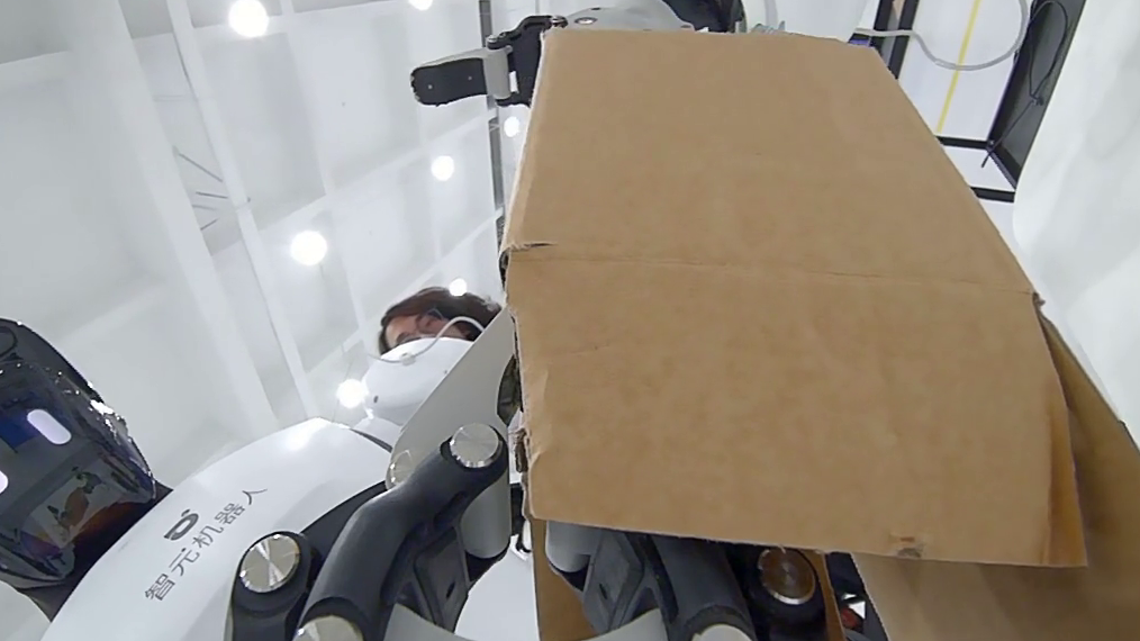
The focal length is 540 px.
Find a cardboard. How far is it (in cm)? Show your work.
Location: (772, 315)
Edges: (507, 287), (1033, 302)
Apparent size = sqrt((1033 - 507)^2 + (302 - 287)^2) = 526 px
Real size ≈ 7.6 cm
Depth = focal length * real size / apparent size = 540 * 7.6 / 526 = 7.8 cm
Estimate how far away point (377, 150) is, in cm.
453.2
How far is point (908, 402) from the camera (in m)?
0.068
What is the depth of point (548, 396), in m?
0.072
